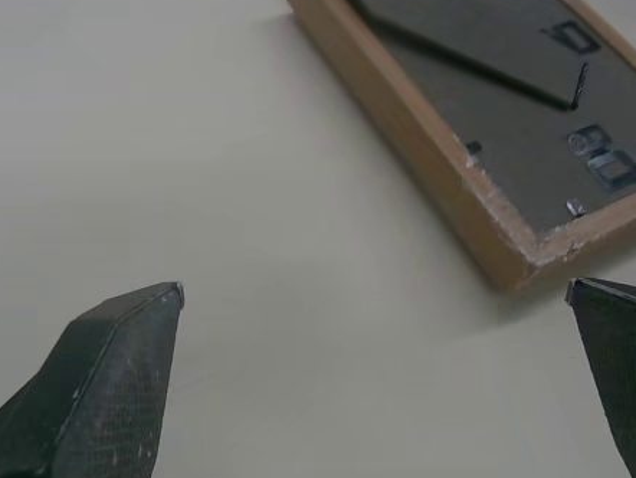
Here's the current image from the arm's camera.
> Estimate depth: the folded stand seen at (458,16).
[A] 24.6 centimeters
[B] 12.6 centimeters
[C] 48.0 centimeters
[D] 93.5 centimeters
[A] 24.6 centimeters
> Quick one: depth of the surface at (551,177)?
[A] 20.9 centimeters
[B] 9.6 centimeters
[A] 20.9 centimeters
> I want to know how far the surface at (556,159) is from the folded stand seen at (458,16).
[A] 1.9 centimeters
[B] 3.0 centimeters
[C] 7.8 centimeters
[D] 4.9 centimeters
[C] 7.8 centimeters
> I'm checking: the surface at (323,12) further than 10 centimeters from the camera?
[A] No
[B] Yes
[B] Yes
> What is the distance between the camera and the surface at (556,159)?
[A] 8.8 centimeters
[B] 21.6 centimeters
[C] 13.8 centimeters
[B] 21.6 centimeters
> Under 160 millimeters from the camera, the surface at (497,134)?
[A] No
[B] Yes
[A] No
